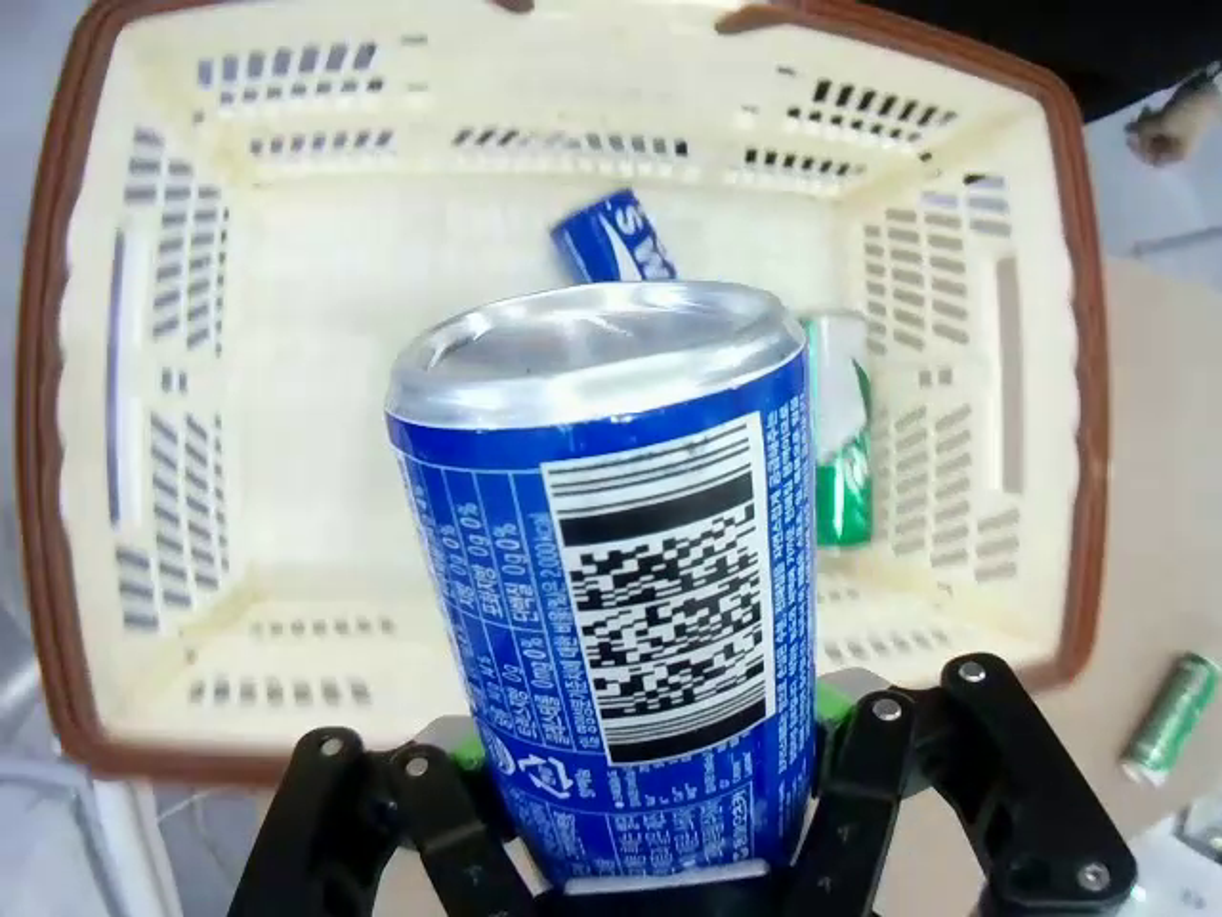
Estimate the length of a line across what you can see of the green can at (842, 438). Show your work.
Physical span ≈ 13.2 cm
Edges: (834, 312), (849, 546)
Span in pixels = √((849 − 834)² + (546 − 312)²) = 234 px
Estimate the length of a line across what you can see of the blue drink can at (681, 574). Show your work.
Physical span ≈ 5.2 cm
Edges: (441, 605), (813, 558)
Span in pixels = √((813 − 441)² + (605 − 558)²) = 375 px
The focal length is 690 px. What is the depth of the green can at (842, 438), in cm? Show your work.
Depth = focal length × physical span ÷ span in pixels = 690 × 13.2 ÷ 234 = 38.9 cm
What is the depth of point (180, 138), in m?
0.232
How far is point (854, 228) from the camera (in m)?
0.398
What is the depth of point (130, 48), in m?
0.165
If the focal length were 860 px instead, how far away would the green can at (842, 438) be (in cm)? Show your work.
Depth = focal length × physical span ÷ span in pixels = 860 × 13.2 ÷ 234 = 48.5 cm
